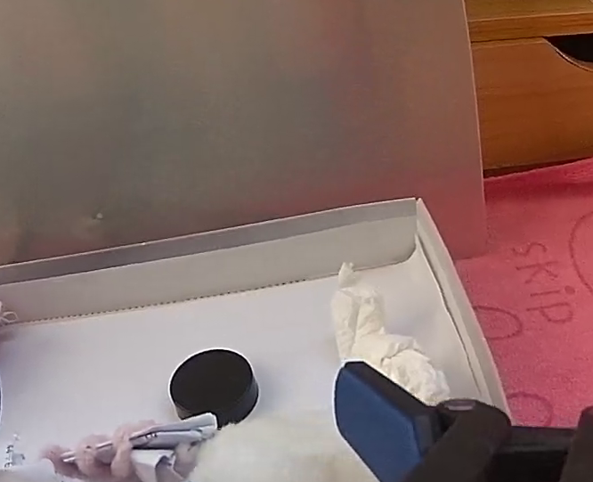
distance from camera to pixel [342, 314]? Give it in cm. Answer in JSON.
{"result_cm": 26.3}
Pixel [465, 96] — depth? Give it in cm. Answer in JSON.
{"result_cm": 28.7}
What's the range from the camera to pixel [580, 71]? Give it in cm. Answer in JSON.
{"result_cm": 30.8}
If I'm looking through this camera, how far away is pixel [514, 349]? Give it in cm. Answer in JSON.
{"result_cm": 26.0}
Depth to pixel [509, 48], please. Give it in cm. Answer in JSON.
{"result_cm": 30.6}
